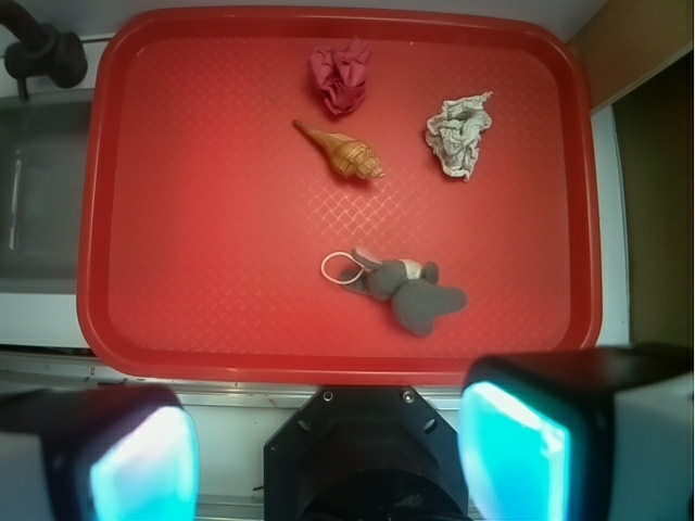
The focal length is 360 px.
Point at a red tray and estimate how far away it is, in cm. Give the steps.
Pixel: (98, 304)
Opposite edges: (83, 190), (597, 203)
Size in pixels = √((597 − 83)² + (203 − 190)²) = 514 px
Physical size ≈ 40.2 cm
Distance from the camera = focal length × physical size ÷ size in pixels = 360 × 40.2 ÷ 514 = 28.2 cm
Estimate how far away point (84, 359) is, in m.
0.269
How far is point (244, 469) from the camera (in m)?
0.263
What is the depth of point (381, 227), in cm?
28.0
